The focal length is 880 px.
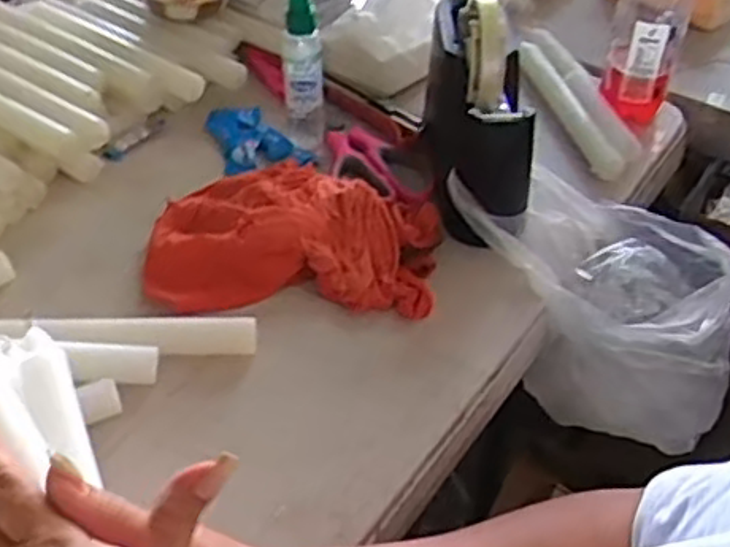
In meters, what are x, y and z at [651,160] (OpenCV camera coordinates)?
(0.238, -0.094, 0.725)

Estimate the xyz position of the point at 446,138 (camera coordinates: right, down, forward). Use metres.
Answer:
(0.065, -0.106, 0.695)

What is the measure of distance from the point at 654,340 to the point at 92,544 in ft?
1.341

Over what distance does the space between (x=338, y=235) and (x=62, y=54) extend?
0.956 feet

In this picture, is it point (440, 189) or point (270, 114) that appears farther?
point (270, 114)

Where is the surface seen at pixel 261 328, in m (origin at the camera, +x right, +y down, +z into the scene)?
(-0.066, 0.035, 0.561)

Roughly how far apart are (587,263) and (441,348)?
0.132m

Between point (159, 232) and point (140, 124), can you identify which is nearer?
point (159, 232)

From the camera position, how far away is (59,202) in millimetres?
669

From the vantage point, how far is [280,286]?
0.587 meters

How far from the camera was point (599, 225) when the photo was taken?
0.651 m

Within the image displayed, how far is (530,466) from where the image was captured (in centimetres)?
112.5

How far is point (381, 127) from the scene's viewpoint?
0.728m

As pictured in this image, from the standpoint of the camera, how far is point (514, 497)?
112.3 centimetres

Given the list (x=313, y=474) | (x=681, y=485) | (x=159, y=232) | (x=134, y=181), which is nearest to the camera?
(x=681, y=485)

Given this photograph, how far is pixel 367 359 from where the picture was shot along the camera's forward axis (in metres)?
0.563

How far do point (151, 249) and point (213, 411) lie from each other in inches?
5.37

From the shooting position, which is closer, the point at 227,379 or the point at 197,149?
the point at 227,379

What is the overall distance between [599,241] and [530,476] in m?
0.555

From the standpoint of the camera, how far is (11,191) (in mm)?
647

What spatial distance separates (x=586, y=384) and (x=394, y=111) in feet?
0.897

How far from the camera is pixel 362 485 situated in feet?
1.640

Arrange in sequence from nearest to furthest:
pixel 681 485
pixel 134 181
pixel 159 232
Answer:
pixel 681 485 → pixel 159 232 → pixel 134 181
